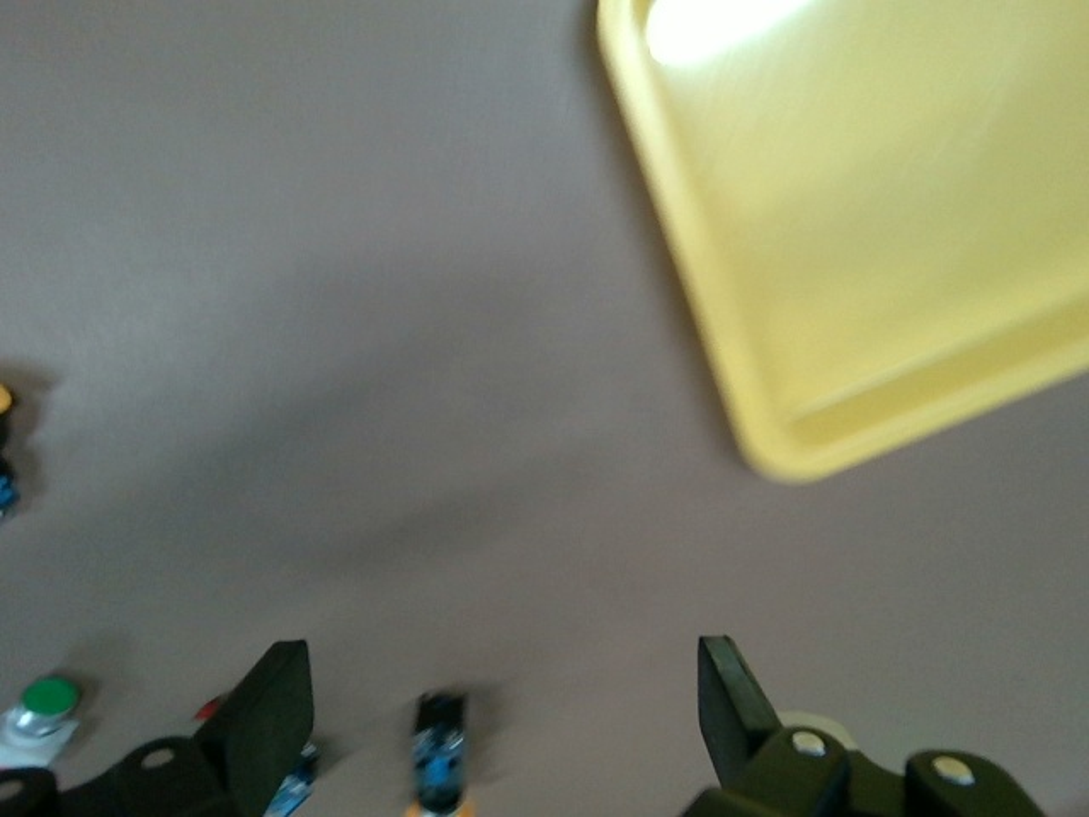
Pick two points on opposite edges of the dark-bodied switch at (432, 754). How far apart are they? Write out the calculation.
Real size: about 3.0 cm
Edges: (412, 754), (465, 754)
Size in the image = 465 - 412 = 53 px
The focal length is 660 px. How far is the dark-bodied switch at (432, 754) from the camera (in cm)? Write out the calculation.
Distance from the camera = focal length * real size / size in the image = 660 * 3.0 / 53 = 37.4 cm
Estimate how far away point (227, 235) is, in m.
0.31
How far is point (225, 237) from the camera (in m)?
0.31
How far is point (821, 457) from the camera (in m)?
0.34
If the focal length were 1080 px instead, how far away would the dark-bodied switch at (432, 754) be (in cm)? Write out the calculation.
Distance from the camera = focal length * real size / size in the image = 1080 * 3.0 / 53 = 61.1 cm
